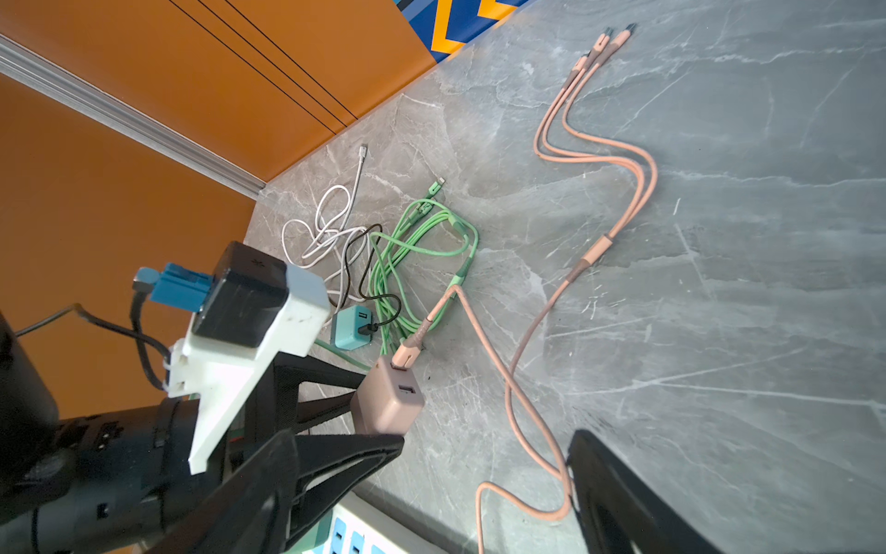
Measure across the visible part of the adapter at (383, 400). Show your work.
Actual size ≈ 4.4 cm
Edges: (359, 385), (414, 420)
Size in pixels = √((414 − 359)² + (420 − 385)²) = 65 px
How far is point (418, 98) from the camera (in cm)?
46.6
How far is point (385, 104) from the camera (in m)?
0.526
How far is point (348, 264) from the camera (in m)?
0.433
